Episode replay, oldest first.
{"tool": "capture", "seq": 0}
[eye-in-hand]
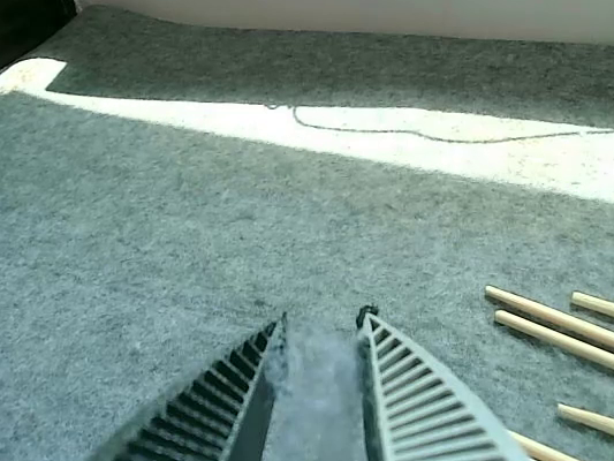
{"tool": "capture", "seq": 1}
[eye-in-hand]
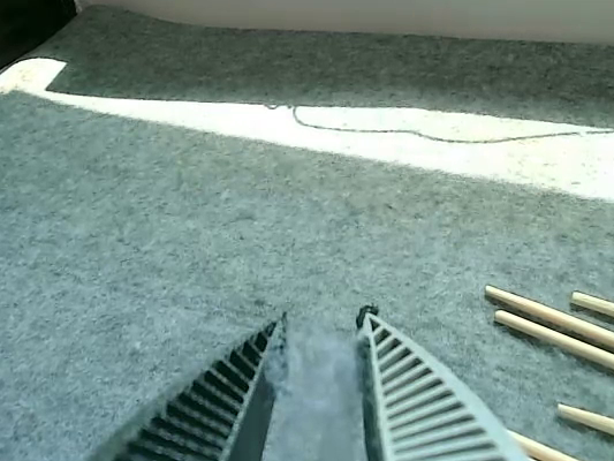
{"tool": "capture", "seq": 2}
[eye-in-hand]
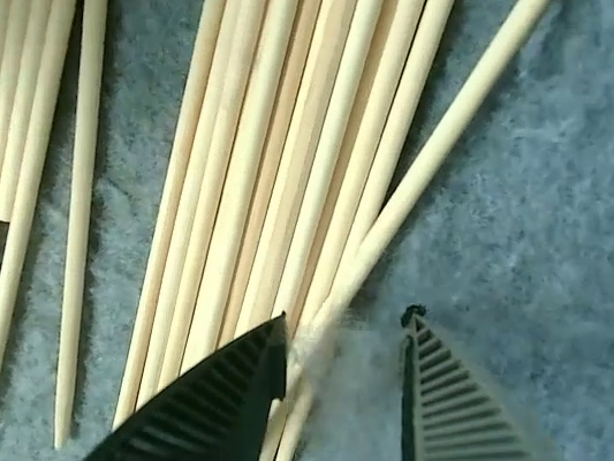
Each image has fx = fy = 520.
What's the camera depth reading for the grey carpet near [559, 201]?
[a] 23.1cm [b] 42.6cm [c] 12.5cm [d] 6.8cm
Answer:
[c] 12.5cm
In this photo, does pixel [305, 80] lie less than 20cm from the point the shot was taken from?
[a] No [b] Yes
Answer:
[b] Yes
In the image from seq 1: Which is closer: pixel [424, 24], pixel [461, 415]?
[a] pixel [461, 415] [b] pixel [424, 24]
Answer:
[a] pixel [461, 415]
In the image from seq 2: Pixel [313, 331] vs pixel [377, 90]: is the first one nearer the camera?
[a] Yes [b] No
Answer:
[b] No
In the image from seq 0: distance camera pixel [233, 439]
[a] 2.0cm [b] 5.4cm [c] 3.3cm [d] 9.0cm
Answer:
[d] 9.0cm
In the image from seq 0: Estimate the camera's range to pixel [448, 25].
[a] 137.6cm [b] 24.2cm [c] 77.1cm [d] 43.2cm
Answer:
[d] 43.2cm
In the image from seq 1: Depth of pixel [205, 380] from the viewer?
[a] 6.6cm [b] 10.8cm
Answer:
[b] 10.8cm
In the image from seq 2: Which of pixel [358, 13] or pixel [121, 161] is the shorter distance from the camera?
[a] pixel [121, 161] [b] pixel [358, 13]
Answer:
[b] pixel [358, 13]
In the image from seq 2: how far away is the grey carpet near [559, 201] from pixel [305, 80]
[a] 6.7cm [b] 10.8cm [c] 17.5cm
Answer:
[a] 6.7cm
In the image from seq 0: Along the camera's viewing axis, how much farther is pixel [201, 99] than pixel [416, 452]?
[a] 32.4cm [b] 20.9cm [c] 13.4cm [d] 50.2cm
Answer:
[a] 32.4cm
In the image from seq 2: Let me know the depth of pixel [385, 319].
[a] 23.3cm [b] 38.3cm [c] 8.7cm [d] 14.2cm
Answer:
[d] 14.2cm
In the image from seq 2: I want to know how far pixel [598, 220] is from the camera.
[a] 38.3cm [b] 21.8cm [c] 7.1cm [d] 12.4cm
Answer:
[d] 12.4cm
